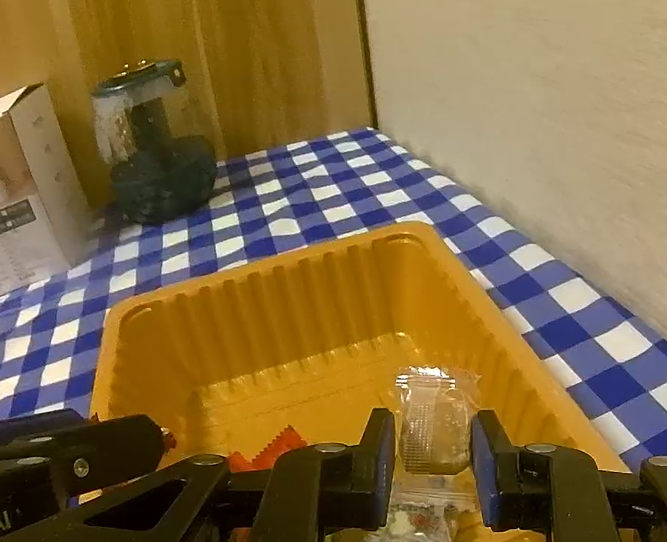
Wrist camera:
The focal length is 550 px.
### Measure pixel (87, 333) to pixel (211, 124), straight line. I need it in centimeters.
Estimated: 33.6 cm.

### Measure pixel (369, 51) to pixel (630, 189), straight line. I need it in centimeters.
Estimated: 47.4 cm.

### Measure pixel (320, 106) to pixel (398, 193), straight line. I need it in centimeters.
Estimated: 23.2 cm.

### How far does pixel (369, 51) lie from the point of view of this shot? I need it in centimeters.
Looks like 69.7 cm.

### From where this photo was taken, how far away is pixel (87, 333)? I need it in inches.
Depth: 17.7 in.

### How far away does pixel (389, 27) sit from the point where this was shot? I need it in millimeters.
Estimated at 614 mm.

